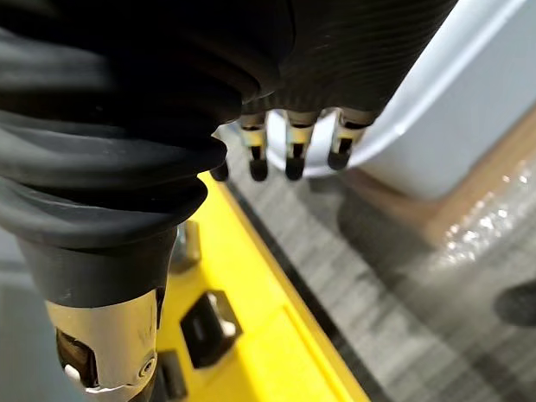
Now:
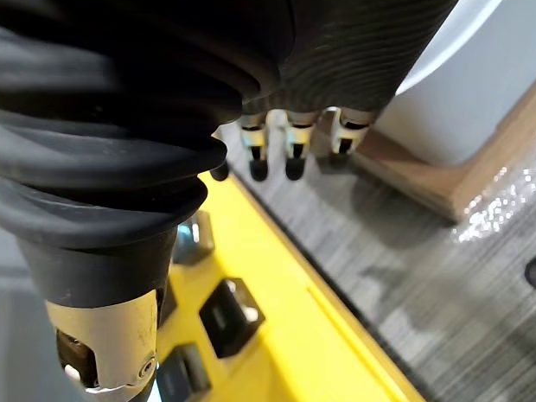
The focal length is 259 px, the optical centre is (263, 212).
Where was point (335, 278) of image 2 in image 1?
[316, 294]
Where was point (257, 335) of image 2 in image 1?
[233, 349]
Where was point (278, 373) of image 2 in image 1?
[252, 387]
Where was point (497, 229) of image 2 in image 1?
[473, 259]
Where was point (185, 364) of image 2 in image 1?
[163, 371]
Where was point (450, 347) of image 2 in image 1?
[420, 370]
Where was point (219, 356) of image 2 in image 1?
[195, 366]
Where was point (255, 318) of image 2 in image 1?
[232, 332]
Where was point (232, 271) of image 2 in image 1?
[216, 284]
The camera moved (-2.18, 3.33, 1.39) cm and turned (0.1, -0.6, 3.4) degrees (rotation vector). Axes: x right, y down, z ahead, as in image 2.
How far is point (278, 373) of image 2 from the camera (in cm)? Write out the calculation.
In image 1: (252, 387)
Lens distortion: small
Without the rotation = (252, 387) rotated by (-0.1, 0.6, -3.4) degrees = (265, 388)
Disparity in y = 388 - 373 = 15 px
Pixels from centre = 388 - 212 = 176 px
Depth = (focal length · move down - pixels from centre · move ahead) / disparity = (259 · 3.33 - 176 · 1.39) / 15 = (862.47 - 244.64) / 15 = 617.83 / 15 = 41.2 cm
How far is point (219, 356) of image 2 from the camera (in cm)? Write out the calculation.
In image 1: (195, 366)
Lens distortion: small
Without the rotation = (195, 366) rotated by (-0.1, 0.6, -3.4) degrees = (207, 370)
Disparity in y = 370 - 356 = 14 px
Pixels from centre = 370 - 212 = 158 px
Depth = (focal length · move down - pixels from centre · move ahead) / disparity = (259 · 3.33 - 158 · 1.39) / 14 = (862.47 - 219.62) / 14 = 642.85 / 14 = 45.9 cm
